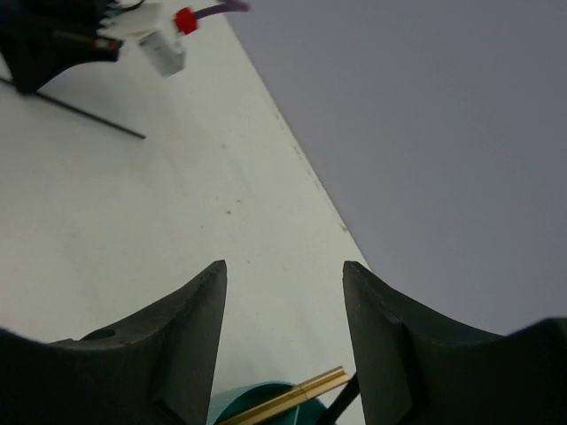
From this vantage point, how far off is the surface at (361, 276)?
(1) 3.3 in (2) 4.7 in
2
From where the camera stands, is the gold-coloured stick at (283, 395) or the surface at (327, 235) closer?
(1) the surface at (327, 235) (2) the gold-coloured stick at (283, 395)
2
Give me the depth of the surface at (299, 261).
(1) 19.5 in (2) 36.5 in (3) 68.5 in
1
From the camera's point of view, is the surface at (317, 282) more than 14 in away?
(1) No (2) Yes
2
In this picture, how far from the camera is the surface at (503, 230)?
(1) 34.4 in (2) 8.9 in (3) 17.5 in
3
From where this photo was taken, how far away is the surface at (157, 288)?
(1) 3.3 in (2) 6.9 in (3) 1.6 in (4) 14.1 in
4
